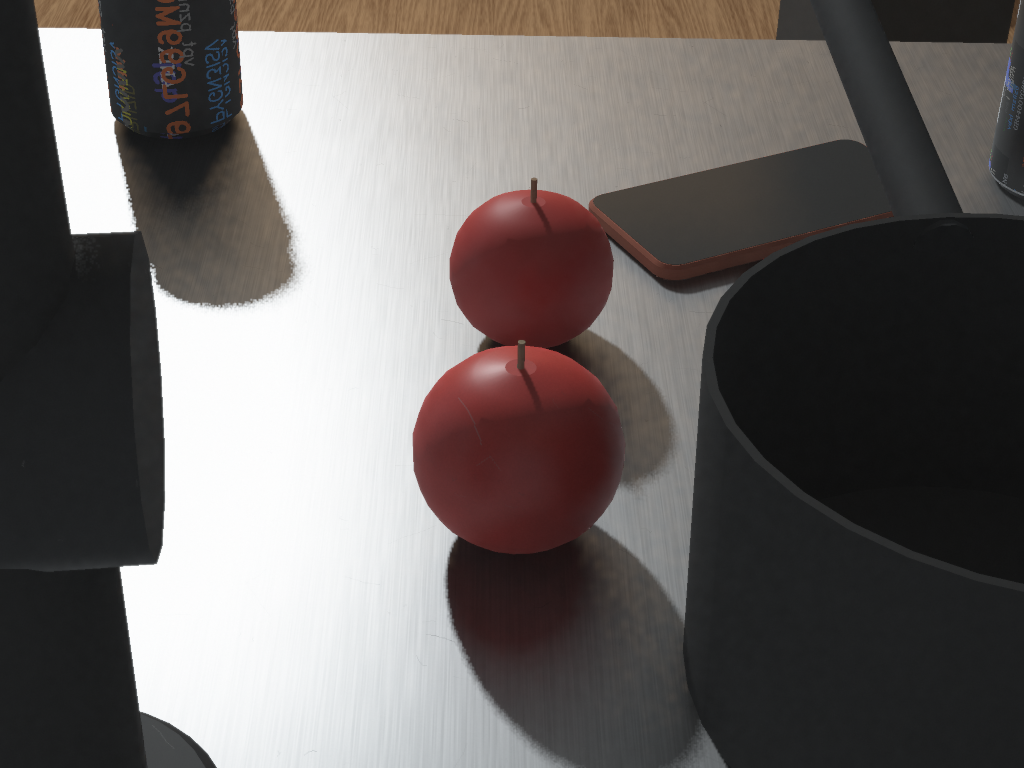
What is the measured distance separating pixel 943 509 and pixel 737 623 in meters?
0.16

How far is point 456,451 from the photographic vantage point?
22.56 inches

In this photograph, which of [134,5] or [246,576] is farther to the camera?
[134,5]

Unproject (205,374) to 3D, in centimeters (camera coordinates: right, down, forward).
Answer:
(-12.4, -0.4, 69.9)

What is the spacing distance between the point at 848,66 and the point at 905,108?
3.8cm

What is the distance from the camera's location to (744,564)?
48.5 cm

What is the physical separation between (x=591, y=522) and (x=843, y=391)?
0.10 metres

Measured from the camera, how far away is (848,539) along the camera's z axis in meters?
0.44

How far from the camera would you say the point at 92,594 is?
39.8 cm

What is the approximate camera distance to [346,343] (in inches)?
28.37

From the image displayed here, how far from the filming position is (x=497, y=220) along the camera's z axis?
0.69 m

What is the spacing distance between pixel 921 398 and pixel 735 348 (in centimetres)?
10.3

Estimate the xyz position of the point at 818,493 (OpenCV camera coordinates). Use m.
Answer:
(0.111, 0.040, 0.630)

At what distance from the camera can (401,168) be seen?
854 mm

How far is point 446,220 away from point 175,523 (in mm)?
246

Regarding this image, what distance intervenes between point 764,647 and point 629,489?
160 millimetres

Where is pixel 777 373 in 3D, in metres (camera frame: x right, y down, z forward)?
(0.089, -0.004, 0.584)

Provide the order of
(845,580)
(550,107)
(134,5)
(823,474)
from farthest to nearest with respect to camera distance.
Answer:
(550,107), (134,5), (823,474), (845,580)

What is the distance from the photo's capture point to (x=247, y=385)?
0.69m

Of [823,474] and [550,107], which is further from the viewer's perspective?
[550,107]

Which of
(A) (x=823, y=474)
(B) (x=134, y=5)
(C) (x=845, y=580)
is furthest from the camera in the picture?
(B) (x=134, y=5)

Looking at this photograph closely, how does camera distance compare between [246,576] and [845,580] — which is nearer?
[845,580]

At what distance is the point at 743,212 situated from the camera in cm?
80.6
